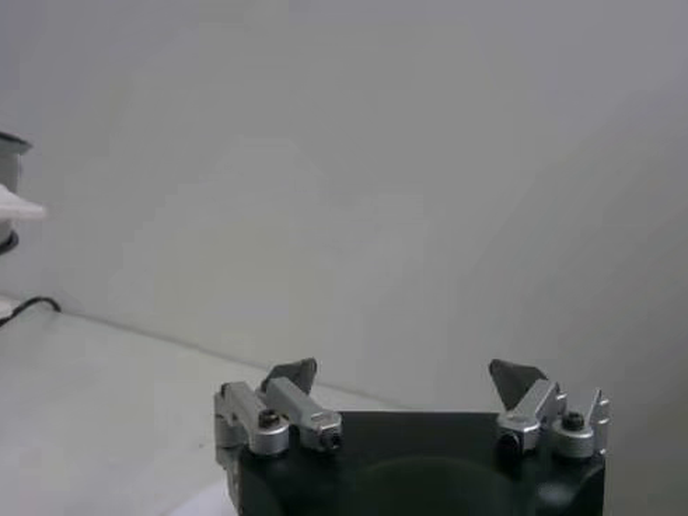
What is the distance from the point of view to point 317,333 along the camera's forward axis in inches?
23.51

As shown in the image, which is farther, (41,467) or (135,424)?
(135,424)

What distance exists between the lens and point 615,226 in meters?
0.52

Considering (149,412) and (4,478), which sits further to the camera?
(149,412)

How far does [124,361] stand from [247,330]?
0.472 feet

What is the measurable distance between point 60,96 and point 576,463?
2.304 ft

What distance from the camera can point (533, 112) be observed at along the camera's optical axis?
525mm

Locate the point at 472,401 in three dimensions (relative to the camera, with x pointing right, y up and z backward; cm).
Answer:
(16.7, -18.5, -57.7)

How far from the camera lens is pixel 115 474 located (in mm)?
359

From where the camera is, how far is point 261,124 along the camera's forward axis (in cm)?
58.1

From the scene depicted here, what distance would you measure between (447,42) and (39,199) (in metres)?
0.56

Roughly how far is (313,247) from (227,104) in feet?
0.68

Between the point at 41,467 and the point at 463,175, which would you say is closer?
the point at 41,467

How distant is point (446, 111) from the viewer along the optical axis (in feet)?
1.78

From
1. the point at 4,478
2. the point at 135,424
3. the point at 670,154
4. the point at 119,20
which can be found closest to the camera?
the point at 4,478

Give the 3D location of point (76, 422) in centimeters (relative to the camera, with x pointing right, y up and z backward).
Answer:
(-22.9, -14.2, -41.3)

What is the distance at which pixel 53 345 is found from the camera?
54.6cm

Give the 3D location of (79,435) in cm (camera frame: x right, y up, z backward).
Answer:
(-21.8, -14.6, -39.6)

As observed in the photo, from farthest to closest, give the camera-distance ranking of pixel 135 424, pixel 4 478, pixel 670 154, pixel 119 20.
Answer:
pixel 119 20
pixel 670 154
pixel 135 424
pixel 4 478

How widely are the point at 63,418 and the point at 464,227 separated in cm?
44.8

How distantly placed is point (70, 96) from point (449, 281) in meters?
0.54

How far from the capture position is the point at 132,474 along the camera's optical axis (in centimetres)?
36.3

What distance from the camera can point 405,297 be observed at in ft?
1.88
